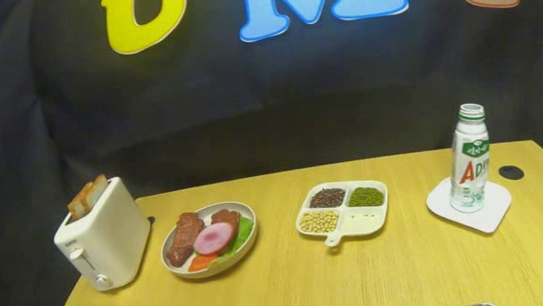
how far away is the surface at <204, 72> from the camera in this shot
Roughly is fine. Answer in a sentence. The z-distance from the camera to the surface at <204, 72> is 28 inches.
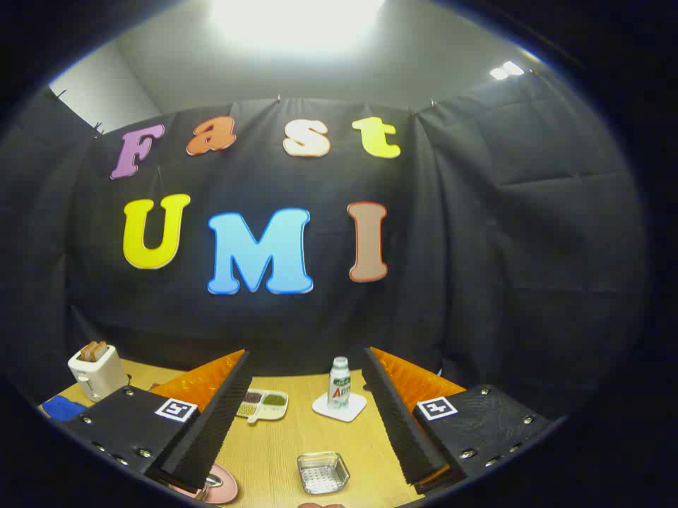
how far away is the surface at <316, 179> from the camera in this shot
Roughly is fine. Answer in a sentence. The z-distance from the camera to the surface at <316, 179> is 31 inches.
